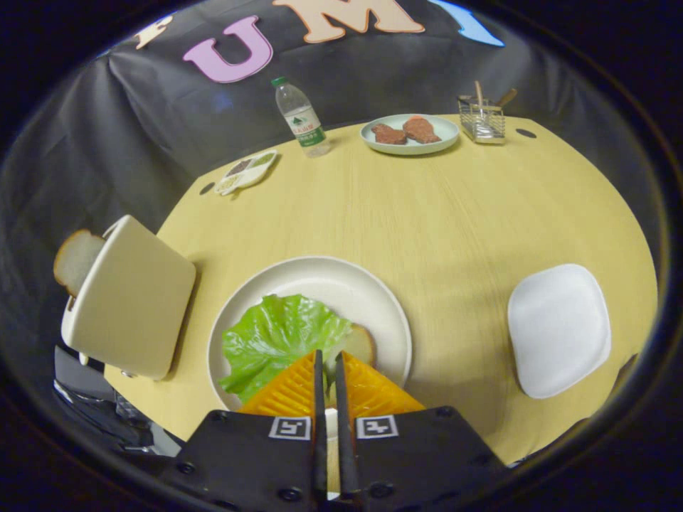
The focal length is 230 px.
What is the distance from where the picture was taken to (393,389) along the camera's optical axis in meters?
0.095

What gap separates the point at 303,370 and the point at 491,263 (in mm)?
218

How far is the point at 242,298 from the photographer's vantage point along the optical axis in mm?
249

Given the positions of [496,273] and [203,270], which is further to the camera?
[203,270]

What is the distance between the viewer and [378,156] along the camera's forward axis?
1.362ft

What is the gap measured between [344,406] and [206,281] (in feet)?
1.041

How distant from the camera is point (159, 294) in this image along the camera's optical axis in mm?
241

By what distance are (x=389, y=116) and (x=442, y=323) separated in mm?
557

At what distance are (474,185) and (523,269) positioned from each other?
171 millimetres

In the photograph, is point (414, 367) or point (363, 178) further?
point (363, 178)

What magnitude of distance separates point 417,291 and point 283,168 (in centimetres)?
43.5

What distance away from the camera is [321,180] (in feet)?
1.329

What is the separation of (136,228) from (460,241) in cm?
40.9

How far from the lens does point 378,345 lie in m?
0.189

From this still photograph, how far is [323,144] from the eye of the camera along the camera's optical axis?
463 mm

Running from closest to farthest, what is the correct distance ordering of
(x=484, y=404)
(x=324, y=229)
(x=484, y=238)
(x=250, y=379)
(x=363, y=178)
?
(x=484, y=404), (x=250, y=379), (x=484, y=238), (x=324, y=229), (x=363, y=178)

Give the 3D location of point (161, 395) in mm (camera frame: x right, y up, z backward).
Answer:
(-266, -234, -202)

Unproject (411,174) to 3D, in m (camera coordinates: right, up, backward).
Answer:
(0.115, 0.153, -0.350)

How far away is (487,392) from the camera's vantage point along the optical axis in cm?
13.5

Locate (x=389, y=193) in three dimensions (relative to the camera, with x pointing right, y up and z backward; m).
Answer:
(0.072, 0.108, -0.331)

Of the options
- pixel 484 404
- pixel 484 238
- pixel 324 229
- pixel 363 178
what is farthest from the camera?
pixel 363 178

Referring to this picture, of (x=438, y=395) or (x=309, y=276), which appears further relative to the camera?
(x=309, y=276)

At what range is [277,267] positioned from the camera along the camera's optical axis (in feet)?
0.844
